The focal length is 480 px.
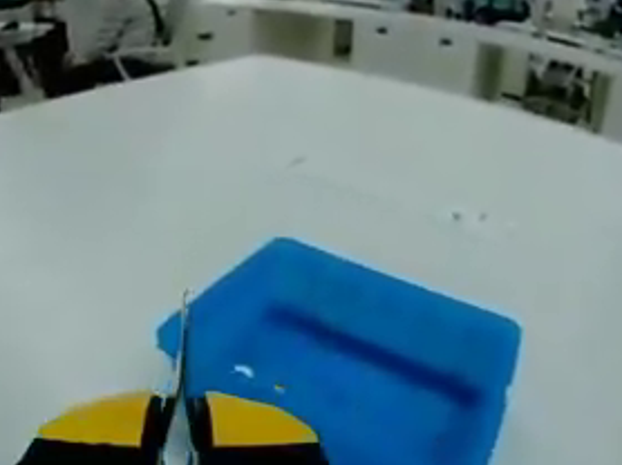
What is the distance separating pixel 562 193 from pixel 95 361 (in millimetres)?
564

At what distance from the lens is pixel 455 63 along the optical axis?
2467 millimetres

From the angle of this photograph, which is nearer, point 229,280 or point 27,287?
point 229,280

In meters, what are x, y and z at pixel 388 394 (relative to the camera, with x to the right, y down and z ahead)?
(0.050, 0.096, 0.271)

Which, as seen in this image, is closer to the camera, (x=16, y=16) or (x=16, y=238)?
(x=16, y=238)

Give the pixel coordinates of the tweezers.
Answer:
(184,365)

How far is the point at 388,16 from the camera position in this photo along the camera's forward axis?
2.604 metres

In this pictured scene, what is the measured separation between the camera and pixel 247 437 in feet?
0.290

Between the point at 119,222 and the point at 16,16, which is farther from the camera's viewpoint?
the point at 16,16

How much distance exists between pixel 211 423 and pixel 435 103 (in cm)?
86.4

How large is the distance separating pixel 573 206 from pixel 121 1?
2208 mm

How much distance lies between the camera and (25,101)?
199.1 centimetres

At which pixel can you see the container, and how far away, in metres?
[347,365], 0.288 metres

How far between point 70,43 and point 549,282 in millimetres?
2670

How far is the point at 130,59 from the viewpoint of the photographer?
6.975 feet

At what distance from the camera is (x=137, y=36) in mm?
2133

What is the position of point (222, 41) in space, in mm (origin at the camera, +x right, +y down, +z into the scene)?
(-626, -1440, 3316)

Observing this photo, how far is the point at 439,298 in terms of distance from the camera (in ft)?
0.894

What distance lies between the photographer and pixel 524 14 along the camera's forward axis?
4.649 m
